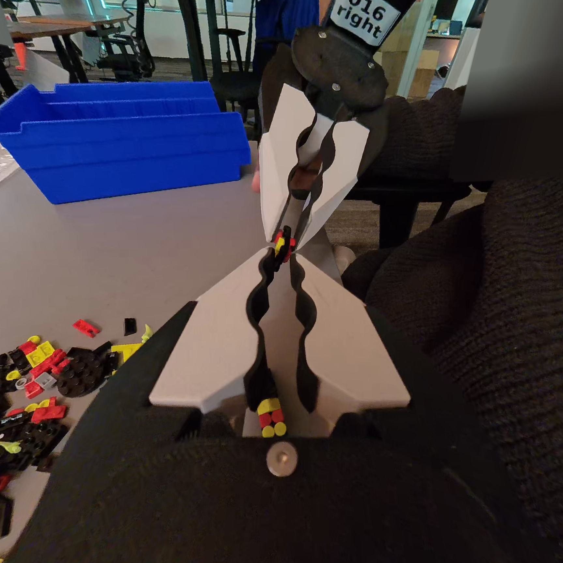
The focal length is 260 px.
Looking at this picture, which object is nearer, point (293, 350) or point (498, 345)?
point (498, 345)

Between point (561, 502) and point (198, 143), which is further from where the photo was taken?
point (198, 143)

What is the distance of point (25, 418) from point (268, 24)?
235.7cm

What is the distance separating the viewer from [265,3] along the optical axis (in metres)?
1.69

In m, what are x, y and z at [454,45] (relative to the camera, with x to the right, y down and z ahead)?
(3.001, -4.079, 4.456)

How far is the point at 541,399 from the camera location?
0.350 ft

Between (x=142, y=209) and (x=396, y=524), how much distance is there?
41.3cm

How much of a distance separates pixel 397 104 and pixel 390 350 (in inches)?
13.15

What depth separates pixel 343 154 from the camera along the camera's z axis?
169 mm

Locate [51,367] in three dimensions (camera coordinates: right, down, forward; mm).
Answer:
(-171, 64, 201)

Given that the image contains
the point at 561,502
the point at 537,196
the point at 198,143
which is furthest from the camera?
the point at 198,143

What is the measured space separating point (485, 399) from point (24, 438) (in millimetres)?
265

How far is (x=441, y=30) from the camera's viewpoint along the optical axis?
14.426 ft

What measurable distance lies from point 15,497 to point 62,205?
34.7cm

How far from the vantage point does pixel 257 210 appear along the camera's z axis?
0.38 metres

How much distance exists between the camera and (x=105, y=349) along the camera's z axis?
0.22m

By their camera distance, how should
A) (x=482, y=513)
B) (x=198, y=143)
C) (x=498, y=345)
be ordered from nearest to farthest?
(x=482, y=513) → (x=498, y=345) → (x=198, y=143)

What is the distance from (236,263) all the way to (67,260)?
18.3 cm

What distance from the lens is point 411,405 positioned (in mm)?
63

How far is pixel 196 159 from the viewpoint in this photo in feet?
1.27

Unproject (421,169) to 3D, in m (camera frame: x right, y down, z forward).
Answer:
(0.175, -0.140, 0.323)

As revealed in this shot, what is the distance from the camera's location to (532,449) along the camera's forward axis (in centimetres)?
10.2
